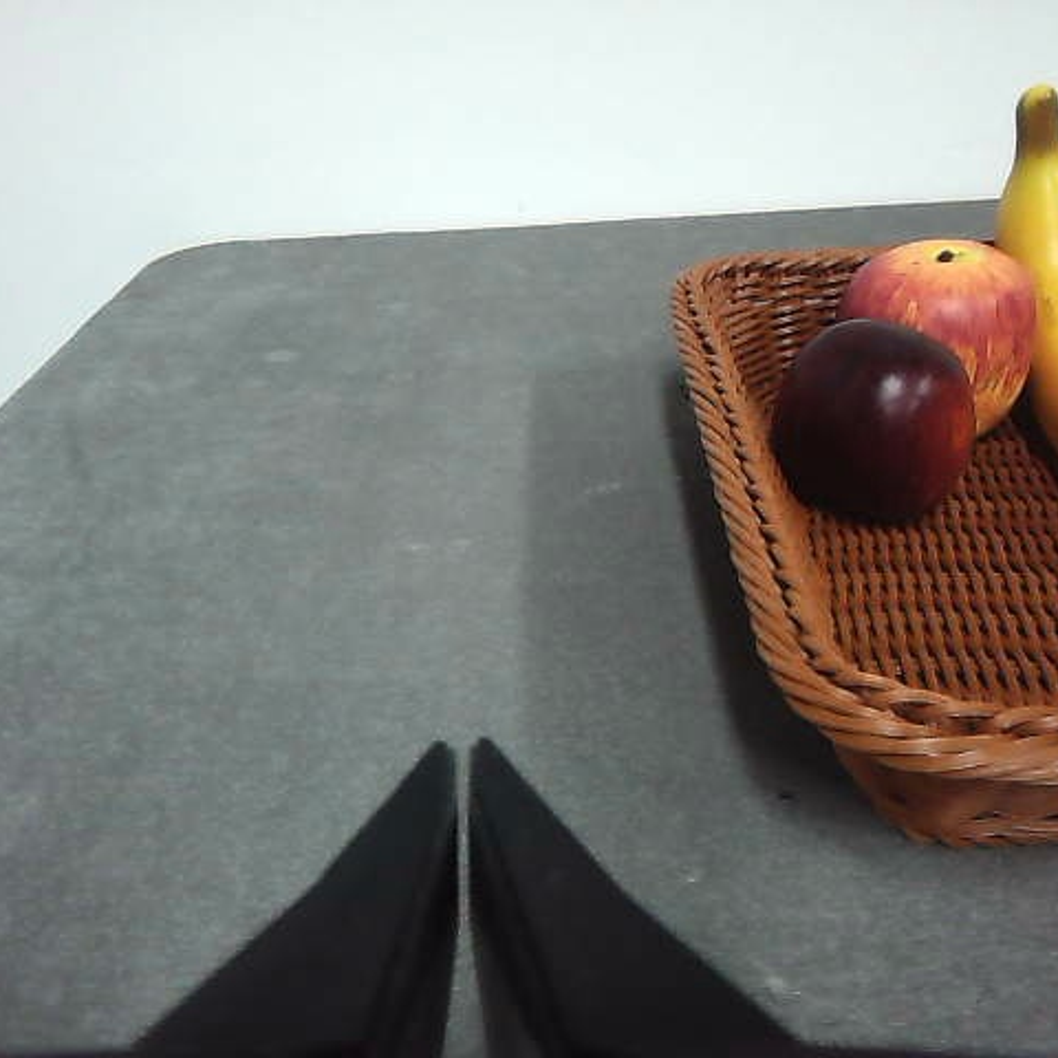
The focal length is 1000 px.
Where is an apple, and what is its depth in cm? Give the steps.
Location: (964, 292)
Edge pixels: (882, 251), (1027, 373)
Apparent span = sqrt((1027 - 882)**2 + (373 - 251)**2) = 189 px
Physical span ~ 6.8 cm
Distance = focal length * physical span / apparent span = 1000 * 6.8 / 189 = 36.0 cm
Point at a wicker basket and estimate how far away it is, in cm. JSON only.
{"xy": [964, 649], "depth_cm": 28.9}
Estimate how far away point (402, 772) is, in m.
0.280
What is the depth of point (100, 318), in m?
0.633
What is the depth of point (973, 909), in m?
0.232
